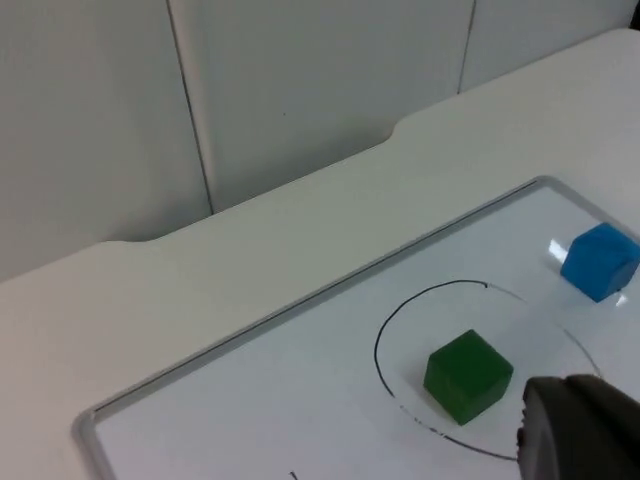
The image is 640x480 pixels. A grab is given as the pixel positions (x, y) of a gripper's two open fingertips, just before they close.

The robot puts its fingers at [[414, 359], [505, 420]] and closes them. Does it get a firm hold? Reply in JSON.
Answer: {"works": true}

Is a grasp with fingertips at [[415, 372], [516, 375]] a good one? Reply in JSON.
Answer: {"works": true}

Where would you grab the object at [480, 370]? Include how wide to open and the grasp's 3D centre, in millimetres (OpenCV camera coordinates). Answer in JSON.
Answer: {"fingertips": [[430, 349], [497, 424]], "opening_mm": 87, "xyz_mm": [117, 113, 521]}

